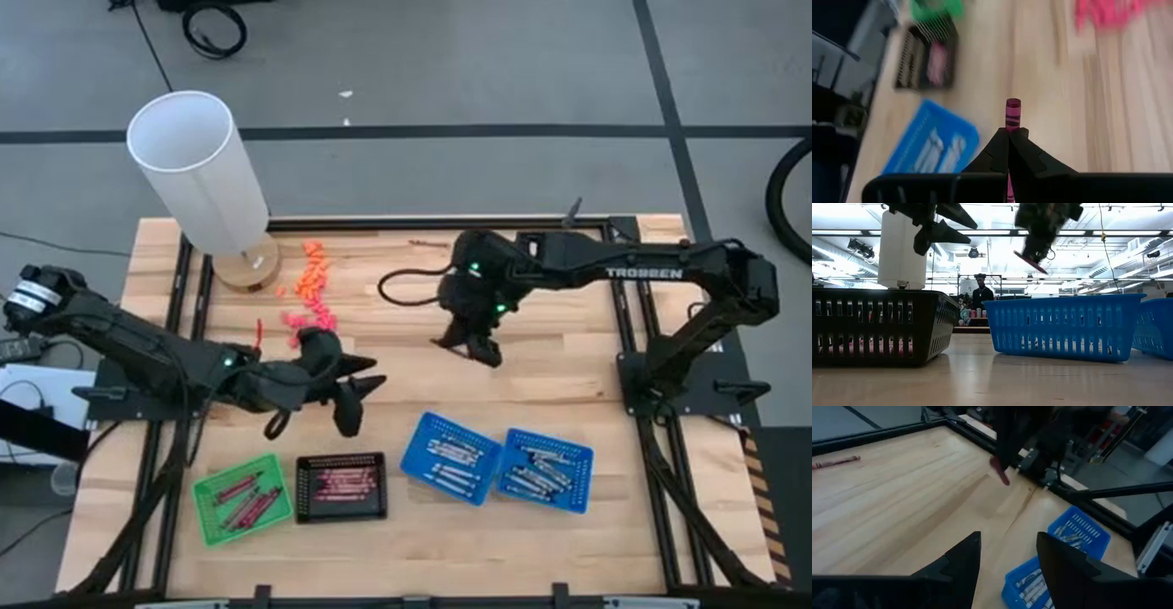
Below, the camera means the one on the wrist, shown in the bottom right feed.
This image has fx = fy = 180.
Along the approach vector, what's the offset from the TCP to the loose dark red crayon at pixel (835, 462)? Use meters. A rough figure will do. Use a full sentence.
Looking down the gripper's axis, the fingertips are behind the loose dark red crayon at pixel (835, 462) by 0.27m.
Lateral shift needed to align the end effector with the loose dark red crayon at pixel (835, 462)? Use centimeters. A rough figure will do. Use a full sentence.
The lateral move that lines the hand up with the loose dark red crayon at pixel (835, 462) is 32cm to the left.
